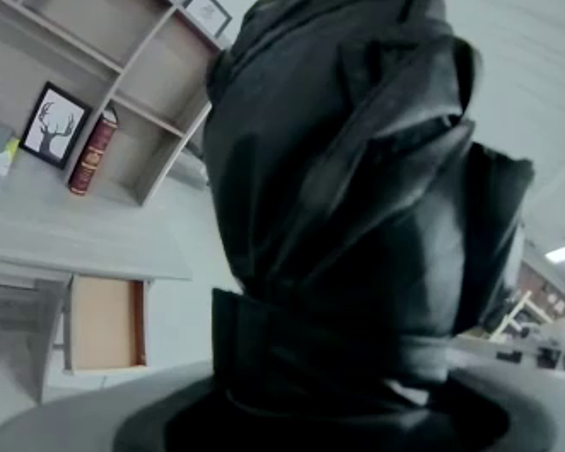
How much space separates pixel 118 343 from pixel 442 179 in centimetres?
78.5

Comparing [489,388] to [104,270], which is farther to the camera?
[104,270]

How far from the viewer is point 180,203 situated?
318.4 cm

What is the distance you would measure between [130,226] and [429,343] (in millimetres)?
828

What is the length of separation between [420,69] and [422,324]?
0.080 metres

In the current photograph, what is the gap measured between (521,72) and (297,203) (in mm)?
2368

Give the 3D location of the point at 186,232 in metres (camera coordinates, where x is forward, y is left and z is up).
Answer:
(2.665, 1.003, -0.070)

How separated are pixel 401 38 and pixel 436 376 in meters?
0.112

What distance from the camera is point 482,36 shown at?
1237 millimetres

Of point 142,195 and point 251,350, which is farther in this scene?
point 142,195

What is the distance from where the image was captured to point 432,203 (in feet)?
0.221

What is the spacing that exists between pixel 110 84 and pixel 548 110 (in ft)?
8.866

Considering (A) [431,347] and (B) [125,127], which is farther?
(B) [125,127]

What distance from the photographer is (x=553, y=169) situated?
1690 mm

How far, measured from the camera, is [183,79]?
79.5 centimetres

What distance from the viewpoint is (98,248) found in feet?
1.842

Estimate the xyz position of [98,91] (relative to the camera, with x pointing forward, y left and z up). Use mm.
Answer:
(655, 563, 397)

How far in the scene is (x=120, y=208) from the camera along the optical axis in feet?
2.499

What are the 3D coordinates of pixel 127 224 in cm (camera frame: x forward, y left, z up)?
(72.3, 46.1, 0.5)

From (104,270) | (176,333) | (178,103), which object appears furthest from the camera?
(176,333)

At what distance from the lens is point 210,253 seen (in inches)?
104.21

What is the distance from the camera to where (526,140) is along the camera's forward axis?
5.684 feet

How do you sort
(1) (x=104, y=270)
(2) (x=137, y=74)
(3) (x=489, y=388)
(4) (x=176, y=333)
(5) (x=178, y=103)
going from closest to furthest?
(3) (x=489, y=388) → (1) (x=104, y=270) → (2) (x=137, y=74) → (5) (x=178, y=103) → (4) (x=176, y=333)
